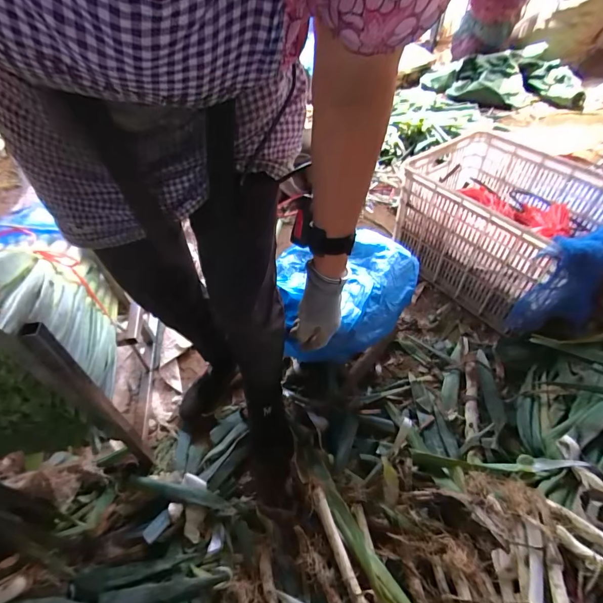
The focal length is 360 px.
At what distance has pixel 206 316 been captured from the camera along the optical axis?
0.724 m

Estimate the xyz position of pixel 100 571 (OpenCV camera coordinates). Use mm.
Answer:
(-393, 526, 634)

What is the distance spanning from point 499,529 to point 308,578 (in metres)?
0.347

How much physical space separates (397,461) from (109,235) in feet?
2.241

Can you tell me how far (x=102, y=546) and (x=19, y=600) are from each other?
0.141m

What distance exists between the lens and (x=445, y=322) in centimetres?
105.8

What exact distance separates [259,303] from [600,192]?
100.6 centimetres

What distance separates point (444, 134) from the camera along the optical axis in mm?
1707

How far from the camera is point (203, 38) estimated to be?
0.209 m

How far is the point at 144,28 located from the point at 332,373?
786 mm

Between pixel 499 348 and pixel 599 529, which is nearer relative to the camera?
pixel 599 529

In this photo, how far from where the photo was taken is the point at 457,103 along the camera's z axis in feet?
6.036

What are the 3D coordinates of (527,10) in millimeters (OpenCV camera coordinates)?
(1200, -1540, 2118)

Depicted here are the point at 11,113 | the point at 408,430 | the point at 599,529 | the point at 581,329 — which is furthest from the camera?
the point at 581,329

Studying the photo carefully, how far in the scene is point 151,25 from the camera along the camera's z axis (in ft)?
0.590

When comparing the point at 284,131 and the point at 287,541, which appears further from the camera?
the point at 287,541

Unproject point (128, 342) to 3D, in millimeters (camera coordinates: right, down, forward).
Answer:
(-403, 98, 802)

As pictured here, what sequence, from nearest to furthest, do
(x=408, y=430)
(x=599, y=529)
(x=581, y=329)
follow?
1. (x=599, y=529)
2. (x=408, y=430)
3. (x=581, y=329)

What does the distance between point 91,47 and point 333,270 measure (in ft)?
1.099

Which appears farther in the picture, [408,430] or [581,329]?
[581,329]

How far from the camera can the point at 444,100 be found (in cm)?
188.0

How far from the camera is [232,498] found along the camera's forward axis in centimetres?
73.7

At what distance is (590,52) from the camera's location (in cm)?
207.3
